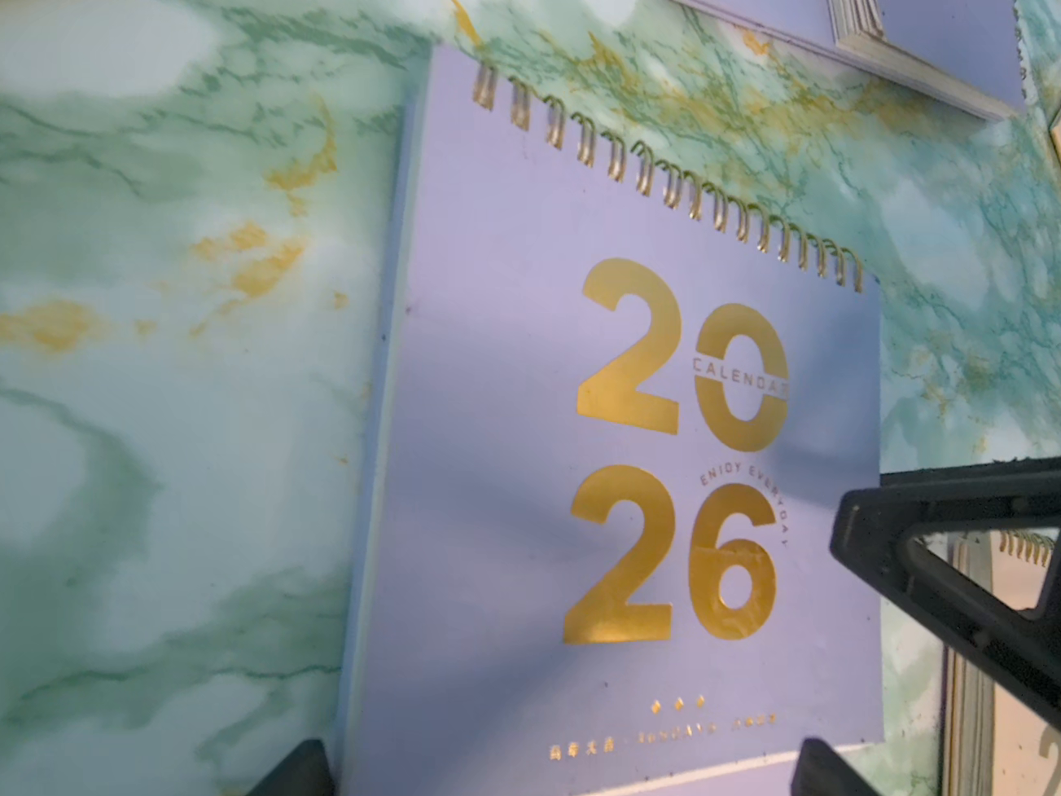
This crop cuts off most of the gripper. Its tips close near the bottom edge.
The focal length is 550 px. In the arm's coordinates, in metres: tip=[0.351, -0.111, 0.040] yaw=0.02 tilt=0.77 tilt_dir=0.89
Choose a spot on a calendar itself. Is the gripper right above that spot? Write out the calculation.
Calendar itself: at (615, 626)
Going straight down, the gripper lands at: (503, 733)
Gap right in the image: about 0.027 m
Gap up in the image: about 0.017 m
Image right, in the arm's axes = (cos(yaw), sin(yaw)) = (cos(0.02), sin(0.02)) = (1.000, 0.020)
Image up, in the arm's axes = (-sin(yaw), cos(yaw)) = (-0.020, 1.000)
Move = gap right * image right + gap up * image up = 0.027 * (1.000, 0.020) + 0.017 * (-0.020, 1.000) = (0.027, 0.018) m
Target = tip + move = (0.351, -0.111) + (0.027, 0.018) = (0.378, -0.093) m
Distance to move = sqrt(0.027^2 + 0.018^2) = 0.032 m
Lined up (within 0.02 m)? 0.032 >= 0.02, so no
